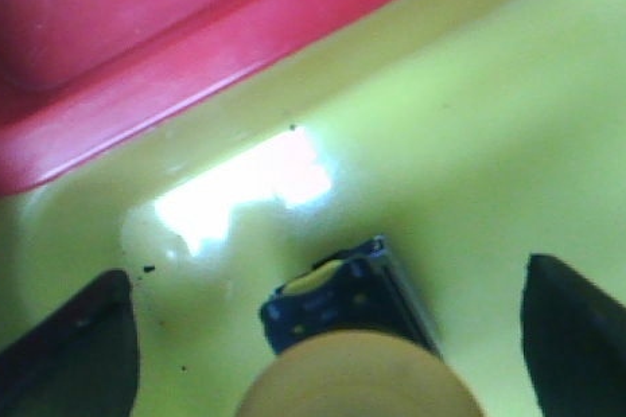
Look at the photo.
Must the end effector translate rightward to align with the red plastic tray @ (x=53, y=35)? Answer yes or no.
No
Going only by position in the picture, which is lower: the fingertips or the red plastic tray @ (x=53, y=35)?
The fingertips are lower in the picture.
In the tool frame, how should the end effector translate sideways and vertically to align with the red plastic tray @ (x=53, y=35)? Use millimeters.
Shift 73mm left and 34mm up.
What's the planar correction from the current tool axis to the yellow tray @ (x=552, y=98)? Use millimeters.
Go 54mm right and 21mm up.
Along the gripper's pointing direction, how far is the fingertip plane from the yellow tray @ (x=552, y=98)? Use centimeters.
About 6.0cm, forward only.
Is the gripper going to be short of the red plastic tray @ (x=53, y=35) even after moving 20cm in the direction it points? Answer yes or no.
No
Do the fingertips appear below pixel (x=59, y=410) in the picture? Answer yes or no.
No.
